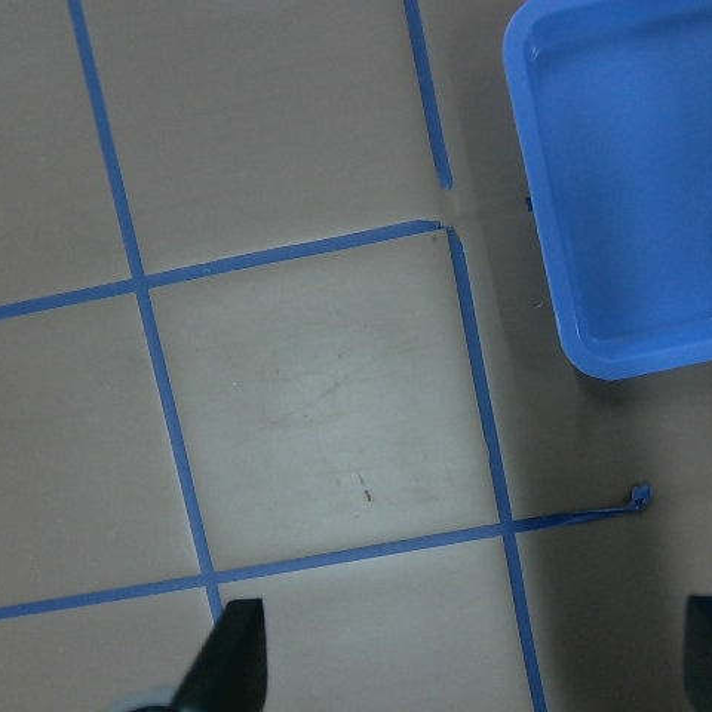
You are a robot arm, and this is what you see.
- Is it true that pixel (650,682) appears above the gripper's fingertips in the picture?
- No.
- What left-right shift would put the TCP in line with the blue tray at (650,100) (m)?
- Right by 0.145 m.
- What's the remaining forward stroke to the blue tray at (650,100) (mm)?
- 355 mm.
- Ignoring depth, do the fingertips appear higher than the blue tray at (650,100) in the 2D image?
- No.
